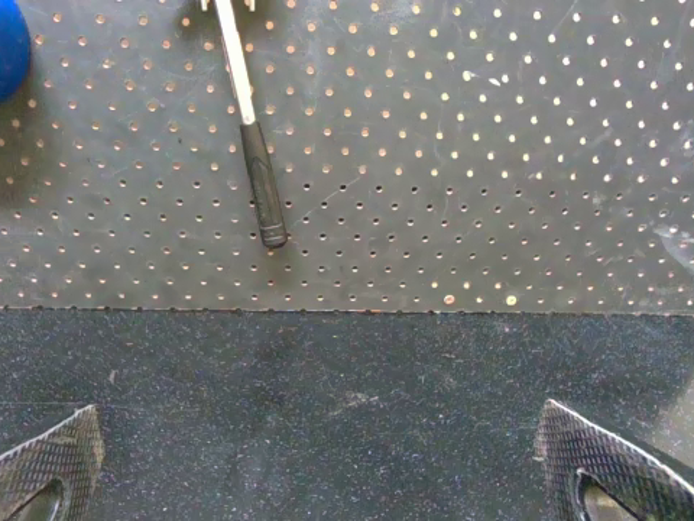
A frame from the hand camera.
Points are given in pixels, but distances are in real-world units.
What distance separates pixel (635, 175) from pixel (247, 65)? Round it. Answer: The direct distance between pixel (635, 175) and pixel (247, 65) works out to 28 cm.
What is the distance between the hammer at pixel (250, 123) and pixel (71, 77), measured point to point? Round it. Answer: Measured in 3D, the distance from the hammer at pixel (250, 123) to pixel (71, 77) is 12 cm.
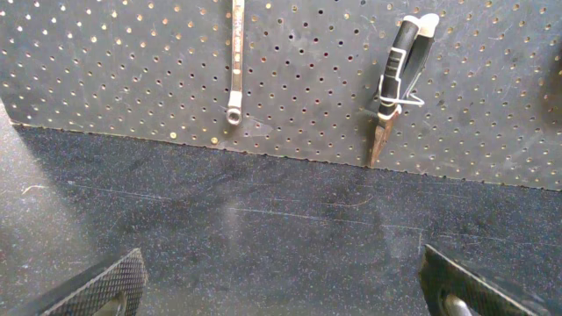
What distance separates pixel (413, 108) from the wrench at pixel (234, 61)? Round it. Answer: The direct distance between pixel (413, 108) and the wrench at pixel (234, 61) works out to 20 cm.
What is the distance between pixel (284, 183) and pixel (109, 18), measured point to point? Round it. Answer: Measured in 3D, the distance from pixel (284, 183) to pixel (109, 18) is 25 cm.
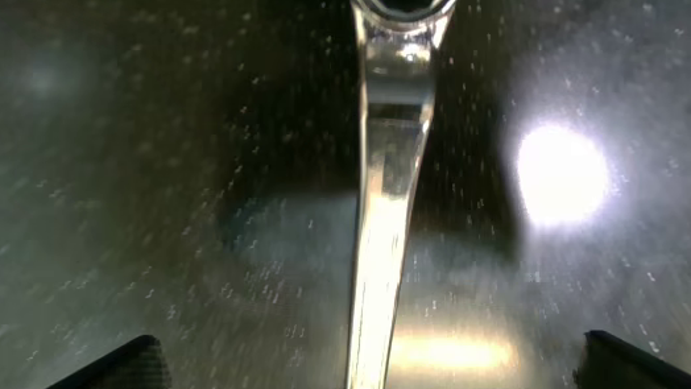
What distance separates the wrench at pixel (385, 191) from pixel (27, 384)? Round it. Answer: The direct distance between the wrench at pixel (385, 191) and pixel (27, 384) works out to 14 cm.
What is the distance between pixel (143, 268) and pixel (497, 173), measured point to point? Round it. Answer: Measured in 3D, the distance from pixel (143, 268) to pixel (497, 173) is 10 cm.
